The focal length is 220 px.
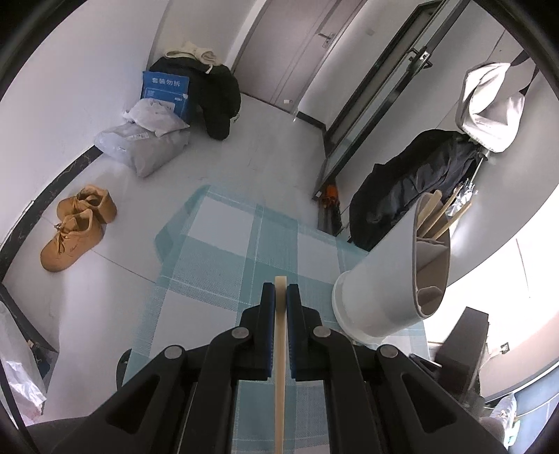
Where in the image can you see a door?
[311, 45]

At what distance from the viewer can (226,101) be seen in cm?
98.4

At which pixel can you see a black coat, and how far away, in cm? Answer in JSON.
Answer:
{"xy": [217, 94], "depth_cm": 92.2}

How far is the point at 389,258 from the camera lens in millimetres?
194

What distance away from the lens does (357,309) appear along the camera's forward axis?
0.746 feet

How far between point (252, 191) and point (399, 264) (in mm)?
910

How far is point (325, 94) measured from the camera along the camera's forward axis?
6.269ft

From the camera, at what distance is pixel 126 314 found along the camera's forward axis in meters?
0.471

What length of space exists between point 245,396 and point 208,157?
43.33 inches

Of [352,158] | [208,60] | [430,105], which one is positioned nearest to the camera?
[430,105]

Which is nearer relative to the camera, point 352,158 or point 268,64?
point 352,158

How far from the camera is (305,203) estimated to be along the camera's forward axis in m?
1.153

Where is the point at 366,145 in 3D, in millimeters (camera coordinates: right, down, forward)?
(476, -503, 1029)

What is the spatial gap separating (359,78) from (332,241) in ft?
7.433

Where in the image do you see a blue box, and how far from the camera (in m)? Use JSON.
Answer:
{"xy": [166, 91], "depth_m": 0.792}

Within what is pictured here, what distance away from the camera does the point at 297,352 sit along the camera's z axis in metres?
0.070

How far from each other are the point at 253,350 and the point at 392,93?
103.0cm

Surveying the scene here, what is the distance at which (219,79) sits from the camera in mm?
865

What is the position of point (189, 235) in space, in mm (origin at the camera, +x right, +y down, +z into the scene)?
(-104, -3, 237)

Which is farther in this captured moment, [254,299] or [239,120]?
[239,120]
